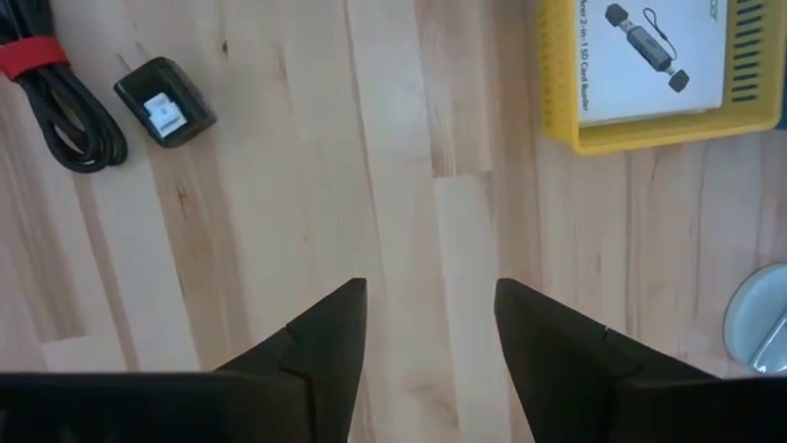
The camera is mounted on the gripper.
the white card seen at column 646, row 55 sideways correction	15.2 cm right
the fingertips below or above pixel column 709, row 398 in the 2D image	above
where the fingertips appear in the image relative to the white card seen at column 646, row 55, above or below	below
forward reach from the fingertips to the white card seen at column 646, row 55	18.2 cm
